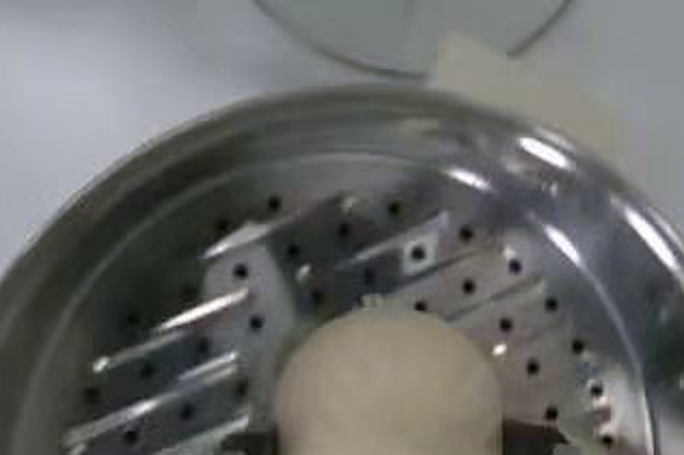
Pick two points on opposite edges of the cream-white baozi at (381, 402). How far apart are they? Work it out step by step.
Physical size ≈ 7.3 cm
Edge pixels: (272, 405), (501, 399)
Size in pixels = √((501 - 272)² + (405 - 399)²) = 229 px
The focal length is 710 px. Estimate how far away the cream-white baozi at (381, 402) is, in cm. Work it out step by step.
Distance = focal length × physical size / size in pixels = 710 × 7.3 / 229 = 22.6 cm
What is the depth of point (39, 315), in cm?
26.1
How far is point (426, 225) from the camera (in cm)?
31.6
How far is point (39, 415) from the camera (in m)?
0.290
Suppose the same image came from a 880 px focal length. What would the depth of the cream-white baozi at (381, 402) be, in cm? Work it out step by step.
Distance = focal length × physical size / size in pixels = 880 × 7.3 / 229 = 28.1 cm
